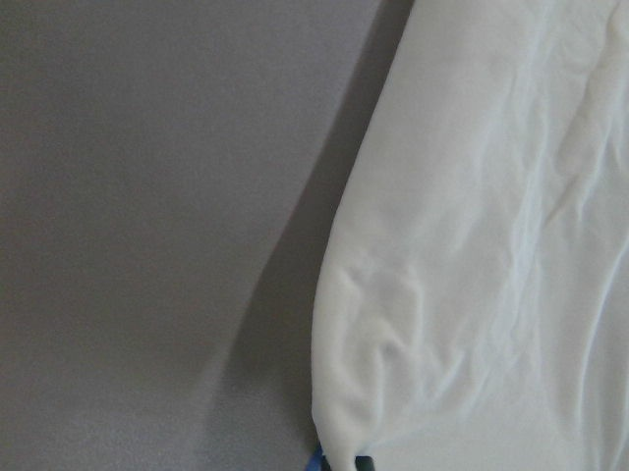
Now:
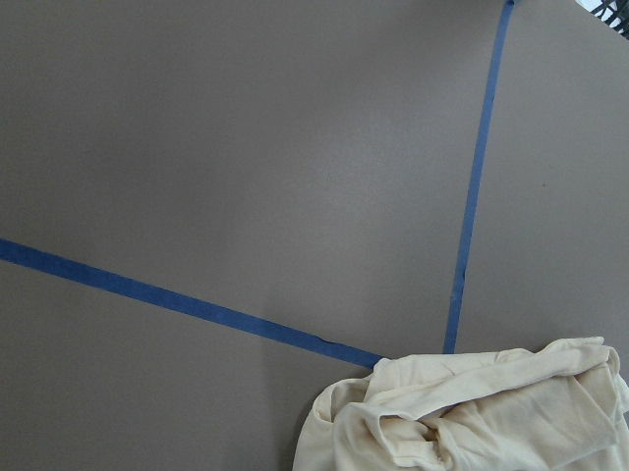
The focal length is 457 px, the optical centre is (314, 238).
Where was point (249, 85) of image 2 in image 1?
out of view
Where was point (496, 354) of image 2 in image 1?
out of view
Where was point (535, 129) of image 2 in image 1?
out of view
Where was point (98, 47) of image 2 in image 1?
out of view
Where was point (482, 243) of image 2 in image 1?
out of view
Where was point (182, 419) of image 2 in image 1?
out of view
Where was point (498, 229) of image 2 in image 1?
out of view
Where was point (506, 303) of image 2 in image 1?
out of view
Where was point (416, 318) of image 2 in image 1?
out of view
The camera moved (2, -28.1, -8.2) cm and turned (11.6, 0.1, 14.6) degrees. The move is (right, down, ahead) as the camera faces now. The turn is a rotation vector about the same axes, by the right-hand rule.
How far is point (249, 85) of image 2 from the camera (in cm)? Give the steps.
Match in image 1: out of view, so can't triangulate
Depth ≈ 30.0 cm
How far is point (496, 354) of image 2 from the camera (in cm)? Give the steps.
Match in image 1: out of view, so can't triangulate
Depth ≈ 33.6 cm
